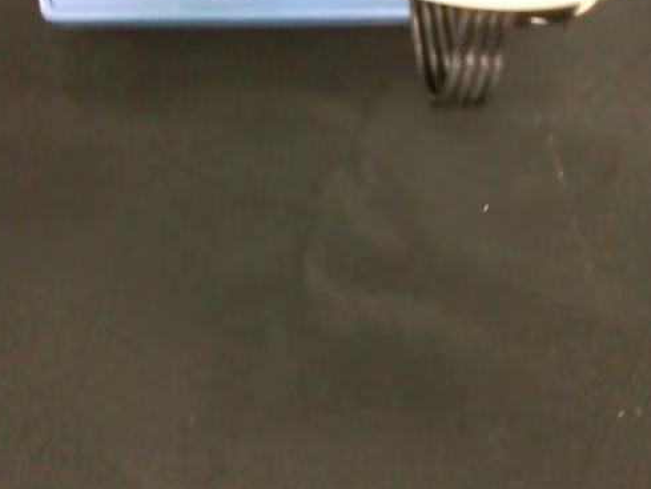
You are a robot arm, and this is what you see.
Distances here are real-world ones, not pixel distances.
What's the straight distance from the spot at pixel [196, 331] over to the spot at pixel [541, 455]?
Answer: 11.4 centimetres
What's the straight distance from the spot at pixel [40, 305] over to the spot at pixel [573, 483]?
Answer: 17.5 centimetres
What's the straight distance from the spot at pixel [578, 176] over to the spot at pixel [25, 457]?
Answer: 19.7 centimetres
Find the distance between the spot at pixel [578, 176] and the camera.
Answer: 26.9 centimetres
